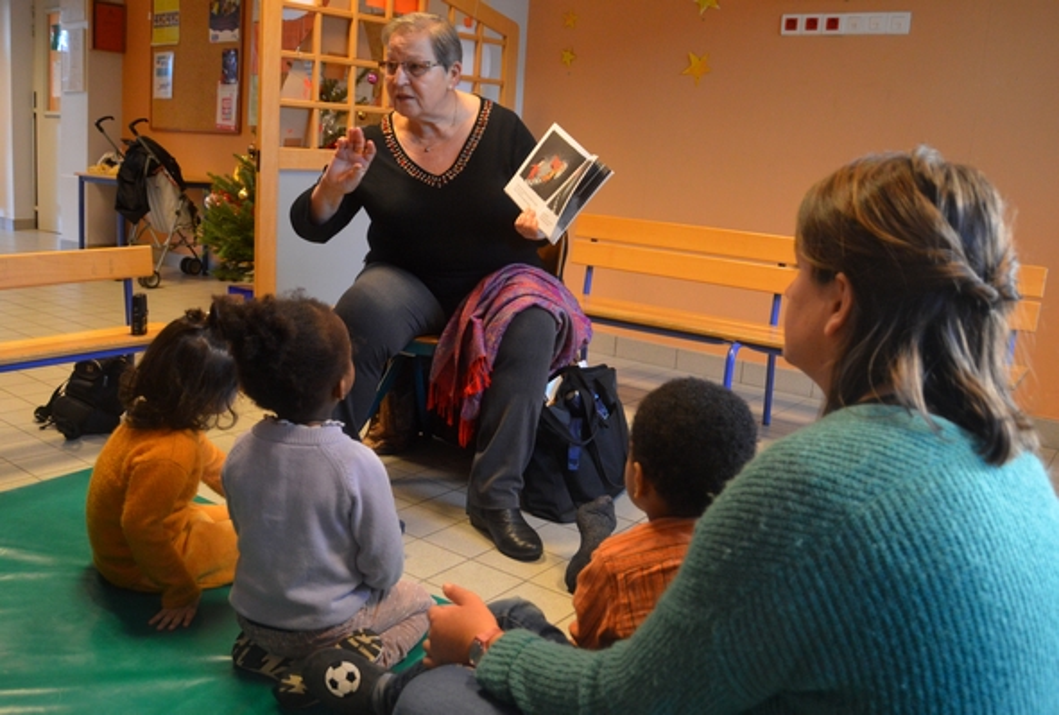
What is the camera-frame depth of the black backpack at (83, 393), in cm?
319.7
